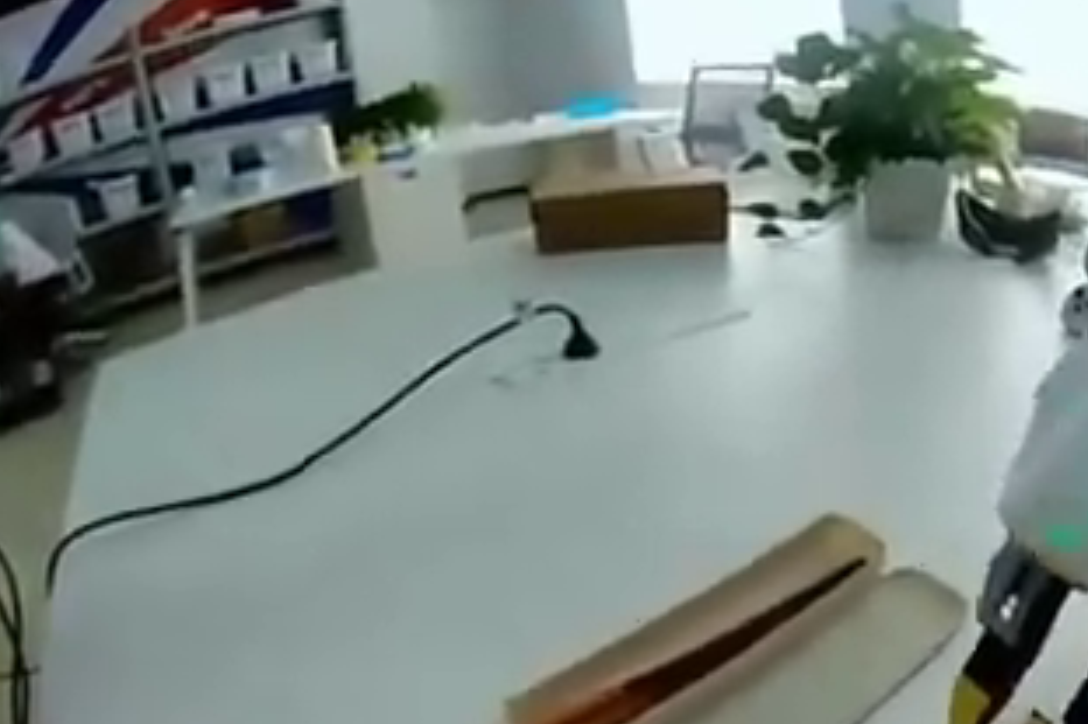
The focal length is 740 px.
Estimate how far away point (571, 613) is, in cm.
42.0
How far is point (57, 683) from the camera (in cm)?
40.1
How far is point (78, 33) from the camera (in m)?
3.940
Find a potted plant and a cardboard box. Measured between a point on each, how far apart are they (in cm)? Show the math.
Potted plant: at (890, 113), depth ~ 91.3 cm
Cardboard box: at (578, 208), depth ~ 106.6 cm
Offset in the image plane ~ 47.1 cm
Depth offset = 106.6 - 91.3 = 15.3 cm
Distance = sqrt(offset in the image plane**2 + depth offset**2) = sqrt(47.1**2 + 15.3**2) = 49.5 cm
